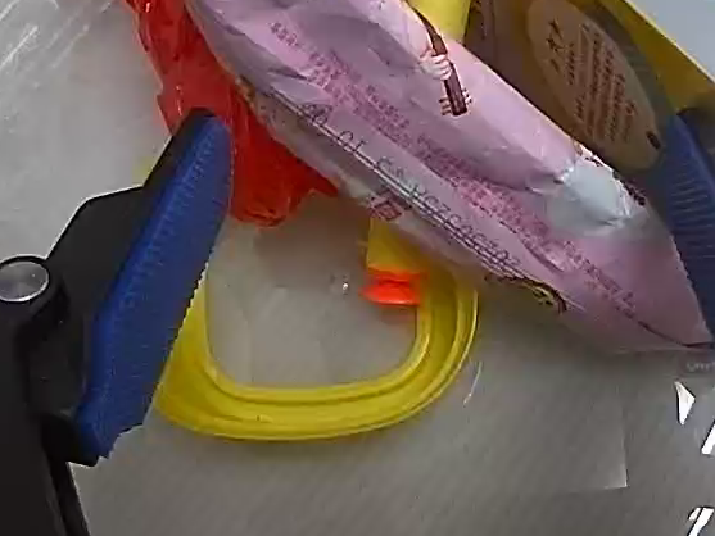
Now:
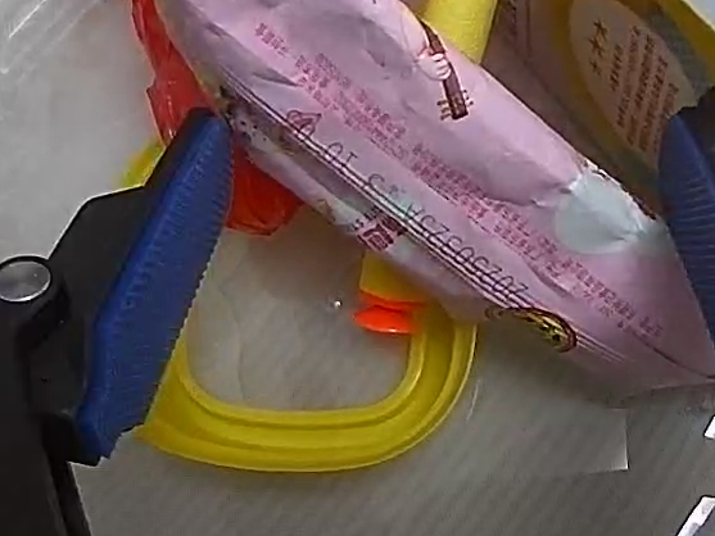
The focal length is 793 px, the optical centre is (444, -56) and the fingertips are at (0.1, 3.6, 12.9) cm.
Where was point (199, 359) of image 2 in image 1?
[213, 340]
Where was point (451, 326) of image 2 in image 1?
[454, 293]
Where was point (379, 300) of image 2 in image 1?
[387, 274]
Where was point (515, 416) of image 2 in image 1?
[512, 377]
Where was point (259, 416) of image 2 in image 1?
[271, 393]
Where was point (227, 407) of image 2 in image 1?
[240, 386]
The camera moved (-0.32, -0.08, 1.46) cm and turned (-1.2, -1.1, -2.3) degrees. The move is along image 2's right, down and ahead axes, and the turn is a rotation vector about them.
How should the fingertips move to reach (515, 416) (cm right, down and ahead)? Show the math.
Same point in image 1: (512, 377)
Lens distortion: too large to triangulate
Depth ≈ 12.6 cm
Right of the camera ≈ 1.3 cm
Down from the camera ≈ 8.6 cm
From the fingertips = (right, down, depth) - fingertips = (1.3, 8.6, 12.6) - (0.1, 3.6, 12.9) = (1.2, 5.0, -0.3) cm
Between the fingers? no
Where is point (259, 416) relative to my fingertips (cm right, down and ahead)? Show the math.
Same point in image 1: (271, 393)
Lens distortion: too large to triangulate
Depth ≈ 12.1 cm
Right of the camera ≈ -3.3 cm
Down from the camera ≈ 8.5 cm
From the fingertips = (right, down, depth) - fingertips = (-3.3, 8.5, 12.1) - (0.1, 3.6, 12.9) = (-3.4, 4.9, -0.8) cm
Between the fingers? no
